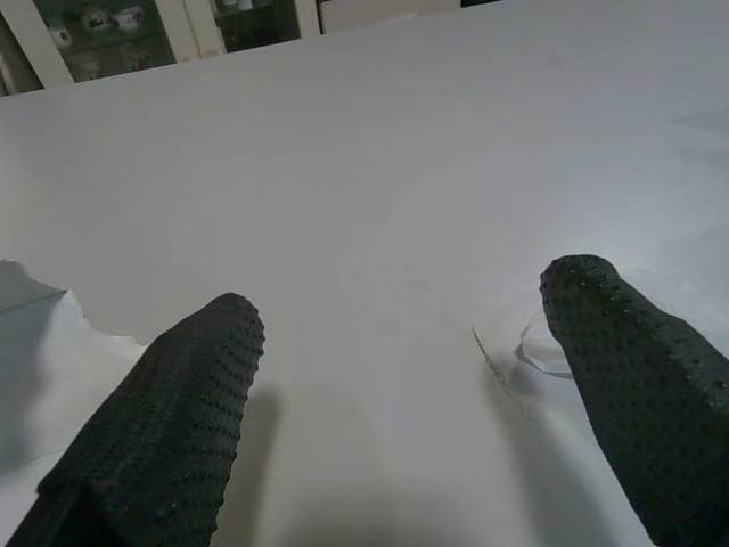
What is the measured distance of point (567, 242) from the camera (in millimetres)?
178

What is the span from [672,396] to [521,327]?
0.083m

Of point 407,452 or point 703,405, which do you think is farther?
point 407,452

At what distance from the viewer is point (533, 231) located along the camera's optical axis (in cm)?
18.6

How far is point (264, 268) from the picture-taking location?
0.187 m

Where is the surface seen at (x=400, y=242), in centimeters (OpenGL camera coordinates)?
(1.4, 1.2, -19.0)

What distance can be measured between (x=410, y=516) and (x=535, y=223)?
12.7 cm

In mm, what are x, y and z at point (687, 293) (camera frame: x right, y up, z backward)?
(104, -7, -148)

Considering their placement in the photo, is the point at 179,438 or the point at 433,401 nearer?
the point at 179,438

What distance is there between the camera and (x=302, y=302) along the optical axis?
0.551ft

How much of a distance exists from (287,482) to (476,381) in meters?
0.059

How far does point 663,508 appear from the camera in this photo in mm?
65

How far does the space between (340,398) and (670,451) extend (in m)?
0.088

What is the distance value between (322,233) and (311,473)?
0.108 metres

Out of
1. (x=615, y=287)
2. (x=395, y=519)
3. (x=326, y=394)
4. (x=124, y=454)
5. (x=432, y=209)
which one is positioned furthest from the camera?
(x=432, y=209)

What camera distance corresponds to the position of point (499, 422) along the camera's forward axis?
0.124m

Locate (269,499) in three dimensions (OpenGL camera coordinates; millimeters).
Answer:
(-24, -57, -115)

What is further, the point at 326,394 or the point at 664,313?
the point at 326,394

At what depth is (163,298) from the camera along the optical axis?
0.180 meters

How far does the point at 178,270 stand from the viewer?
0.193 meters

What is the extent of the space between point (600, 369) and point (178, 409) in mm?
68

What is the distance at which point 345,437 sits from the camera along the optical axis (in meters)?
0.126

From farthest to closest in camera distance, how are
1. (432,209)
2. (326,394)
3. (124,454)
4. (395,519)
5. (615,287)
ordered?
(432,209) → (326,394) → (395,519) → (615,287) → (124,454)
